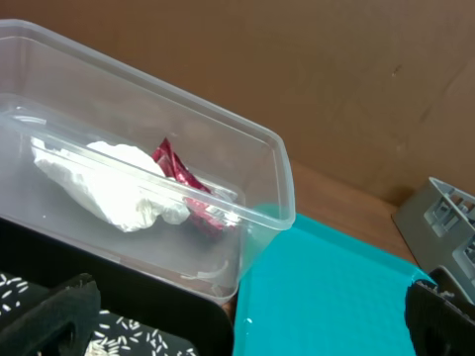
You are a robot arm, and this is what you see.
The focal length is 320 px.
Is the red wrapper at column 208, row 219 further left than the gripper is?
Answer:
Yep.
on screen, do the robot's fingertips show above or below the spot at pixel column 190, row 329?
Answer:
Above.
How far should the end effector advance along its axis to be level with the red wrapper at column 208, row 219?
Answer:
Approx. 13.5 cm.
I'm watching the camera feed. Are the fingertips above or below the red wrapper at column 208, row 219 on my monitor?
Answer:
Below.
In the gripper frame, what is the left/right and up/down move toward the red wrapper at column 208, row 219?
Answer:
Left: 3.5 cm, then down: 6.3 cm.
